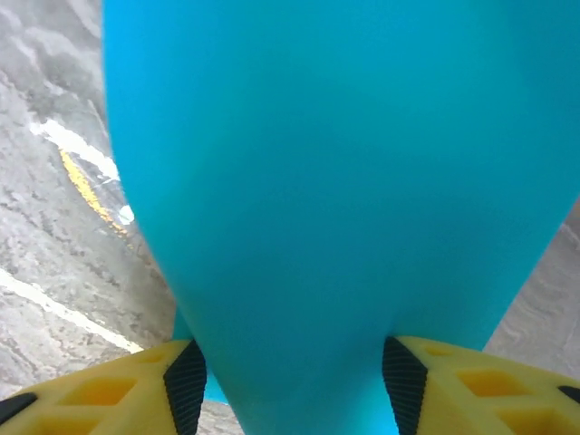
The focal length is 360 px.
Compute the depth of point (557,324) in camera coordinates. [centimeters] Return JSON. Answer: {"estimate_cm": 8.9}
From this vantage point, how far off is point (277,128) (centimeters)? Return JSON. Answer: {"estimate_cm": 7.1}
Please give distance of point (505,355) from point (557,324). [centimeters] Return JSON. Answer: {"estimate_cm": 1.5}
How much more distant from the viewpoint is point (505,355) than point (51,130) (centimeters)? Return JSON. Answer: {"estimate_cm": 2.2}
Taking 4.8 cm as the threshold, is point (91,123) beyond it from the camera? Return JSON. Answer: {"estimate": true}
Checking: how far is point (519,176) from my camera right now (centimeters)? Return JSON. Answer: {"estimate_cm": 7.4}
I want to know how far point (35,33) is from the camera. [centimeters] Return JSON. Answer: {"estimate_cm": 6.4}
